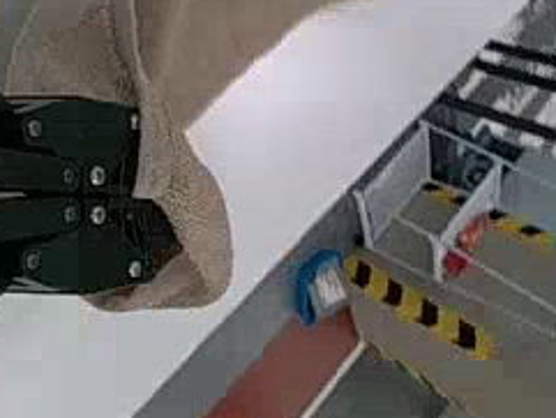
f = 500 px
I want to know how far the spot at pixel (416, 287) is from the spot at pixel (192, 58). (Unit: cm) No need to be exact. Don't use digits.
Two hundred five centimetres
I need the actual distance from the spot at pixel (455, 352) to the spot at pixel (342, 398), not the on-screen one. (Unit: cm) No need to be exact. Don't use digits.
One hundred twenty-three centimetres
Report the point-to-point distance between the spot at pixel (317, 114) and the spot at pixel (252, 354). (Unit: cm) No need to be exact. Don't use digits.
One hundred eighty-three centimetres
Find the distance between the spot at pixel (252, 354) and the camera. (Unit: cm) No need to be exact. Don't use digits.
Two hundred twenty centimetres
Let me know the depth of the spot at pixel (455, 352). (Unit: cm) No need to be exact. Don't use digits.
Two hundred eighteen centimetres
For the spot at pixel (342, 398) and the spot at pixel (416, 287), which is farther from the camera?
The spot at pixel (342, 398)
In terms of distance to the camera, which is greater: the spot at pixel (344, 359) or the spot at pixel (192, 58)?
The spot at pixel (344, 359)
